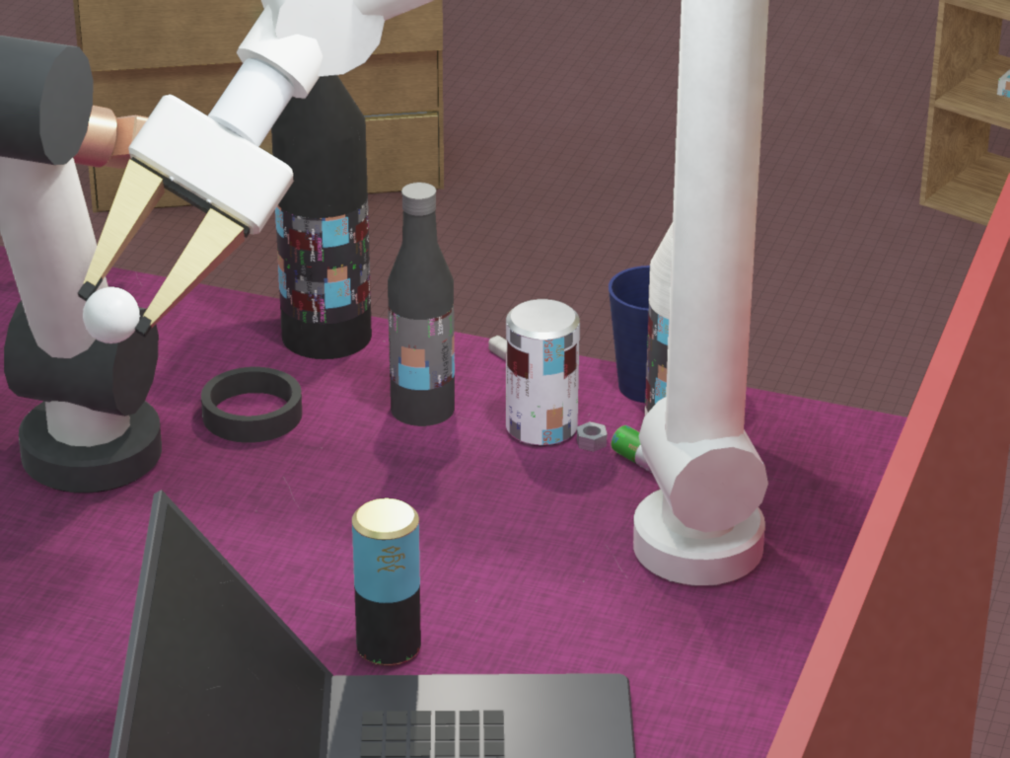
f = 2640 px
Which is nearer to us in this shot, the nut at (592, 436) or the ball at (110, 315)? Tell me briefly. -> I'd say the ball.
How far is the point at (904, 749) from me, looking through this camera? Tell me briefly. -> Looks like 211 cm.
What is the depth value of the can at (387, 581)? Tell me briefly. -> Around 210 cm.
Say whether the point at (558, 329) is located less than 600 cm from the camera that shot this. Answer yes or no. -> yes
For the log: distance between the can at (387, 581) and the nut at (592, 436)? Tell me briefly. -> Looks like 37 cm.
